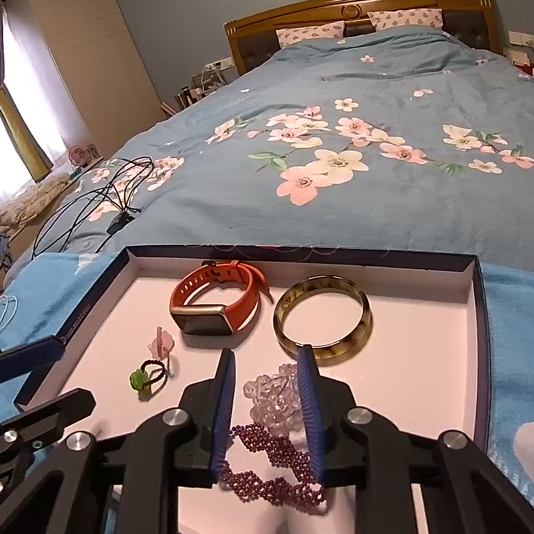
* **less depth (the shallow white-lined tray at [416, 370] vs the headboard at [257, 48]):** the shallow white-lined tray
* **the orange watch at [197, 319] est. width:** 6.8 centimeters
